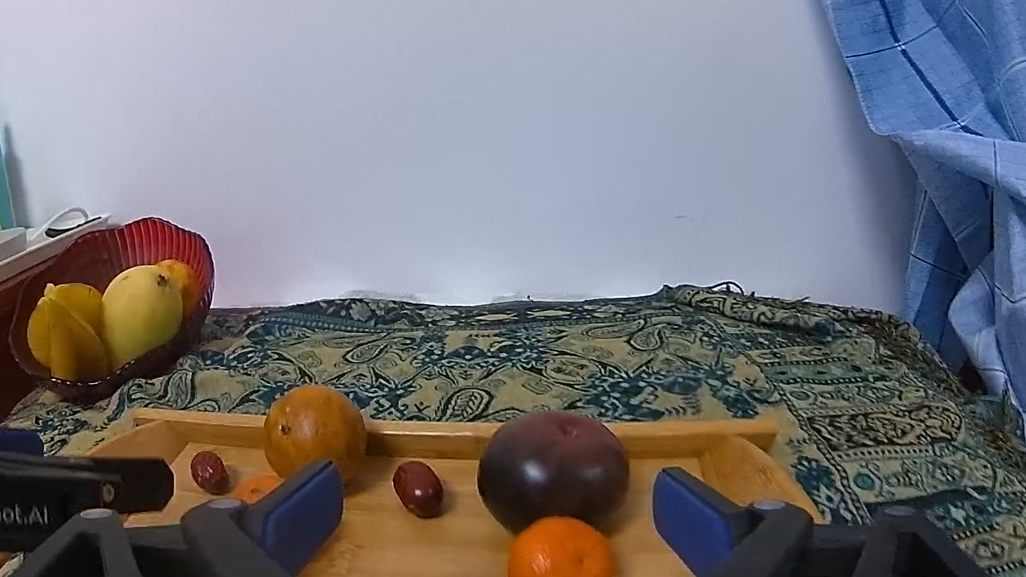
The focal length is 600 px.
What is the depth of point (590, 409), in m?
0.370
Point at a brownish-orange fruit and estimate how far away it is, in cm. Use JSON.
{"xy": [312, 424], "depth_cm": 27.1}
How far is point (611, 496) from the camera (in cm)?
24.0
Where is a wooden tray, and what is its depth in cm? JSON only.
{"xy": [392, 570], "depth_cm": 24.1}
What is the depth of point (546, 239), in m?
0.644
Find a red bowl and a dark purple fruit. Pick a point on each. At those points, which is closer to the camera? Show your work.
Red bowl: pixel (97, 257), depth ≈ 54.0 cm
Dark purple fruit: pixel (548, 464), depth ≈ 23.9 cm
Depths: 23.9 < 54.0
Answer: dark purple fruit
